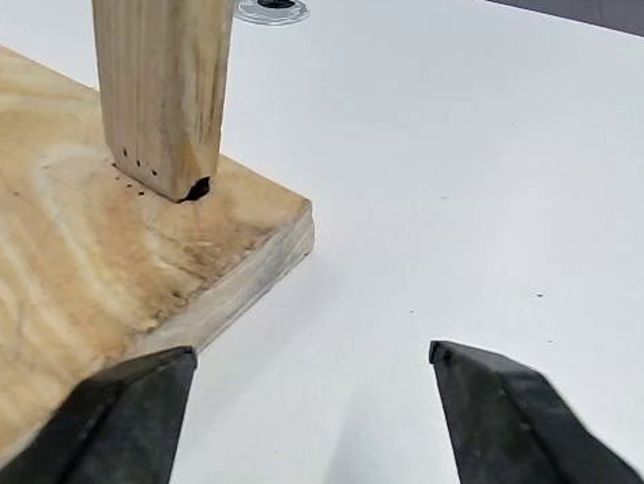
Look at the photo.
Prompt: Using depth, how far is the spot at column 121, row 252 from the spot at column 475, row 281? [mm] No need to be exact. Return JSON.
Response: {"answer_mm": 129}

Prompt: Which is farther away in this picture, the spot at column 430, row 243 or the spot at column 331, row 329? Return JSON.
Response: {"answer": "spot at column 430, row 243"}

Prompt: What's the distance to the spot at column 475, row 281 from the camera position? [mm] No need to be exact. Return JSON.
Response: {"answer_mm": 164}

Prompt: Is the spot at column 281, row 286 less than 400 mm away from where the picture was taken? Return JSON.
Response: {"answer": true}

